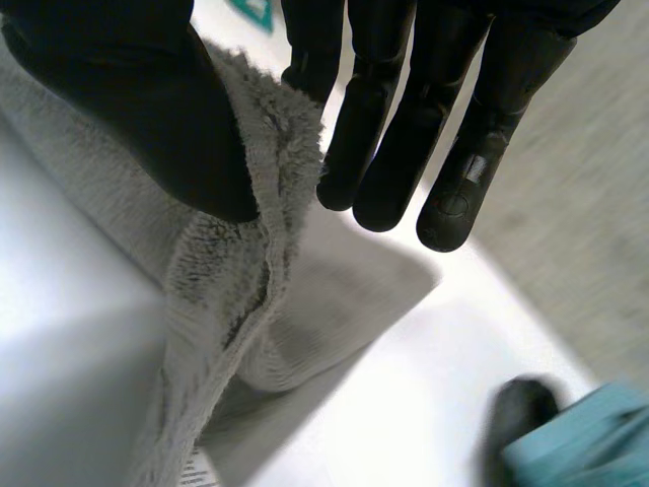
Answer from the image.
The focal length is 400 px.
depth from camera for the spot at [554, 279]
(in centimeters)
61.5 cm.
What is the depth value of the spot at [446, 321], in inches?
16.3 in.
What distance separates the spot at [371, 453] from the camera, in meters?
0.247 m.
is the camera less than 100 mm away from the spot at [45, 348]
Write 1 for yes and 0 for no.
0
